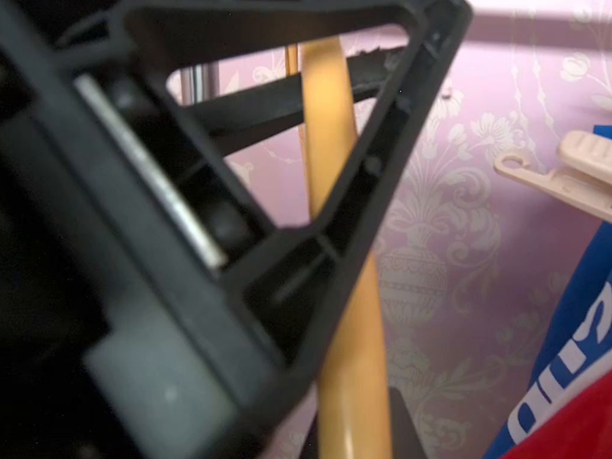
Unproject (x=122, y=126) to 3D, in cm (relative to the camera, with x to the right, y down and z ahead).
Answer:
(-2.2, -1.2, 5.0)

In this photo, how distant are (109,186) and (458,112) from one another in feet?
1.22

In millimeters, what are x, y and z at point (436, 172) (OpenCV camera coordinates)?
(135, -55, 391)

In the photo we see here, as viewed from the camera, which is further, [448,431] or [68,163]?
[448,431]

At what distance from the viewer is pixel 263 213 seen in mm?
55

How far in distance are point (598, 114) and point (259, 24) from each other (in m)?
0.38

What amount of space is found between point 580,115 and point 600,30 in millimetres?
70

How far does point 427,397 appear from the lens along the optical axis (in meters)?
0.50

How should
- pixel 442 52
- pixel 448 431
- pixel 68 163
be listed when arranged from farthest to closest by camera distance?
pixel 448 431 > pixel 442 52 > pixel 68 163

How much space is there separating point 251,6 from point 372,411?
0.06 meters

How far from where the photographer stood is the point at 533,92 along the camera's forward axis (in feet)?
1.10

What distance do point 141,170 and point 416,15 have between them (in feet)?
0.19

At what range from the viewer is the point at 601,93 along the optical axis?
0.32 m

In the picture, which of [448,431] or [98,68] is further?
[448,431]

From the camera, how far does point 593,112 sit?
1.074 ft

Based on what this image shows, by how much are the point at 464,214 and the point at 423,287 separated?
9.3 centimetres

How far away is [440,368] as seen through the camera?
1.576 ft

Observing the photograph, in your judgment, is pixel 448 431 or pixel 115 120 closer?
pixel 115 120

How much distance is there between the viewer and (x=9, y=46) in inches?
1.99

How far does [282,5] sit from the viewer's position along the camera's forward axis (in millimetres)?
67

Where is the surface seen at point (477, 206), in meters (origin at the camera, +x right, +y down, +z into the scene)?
(0.178, -0.023, 0.392)

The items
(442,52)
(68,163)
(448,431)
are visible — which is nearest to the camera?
(68,163)

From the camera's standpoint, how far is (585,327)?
7.11 inches
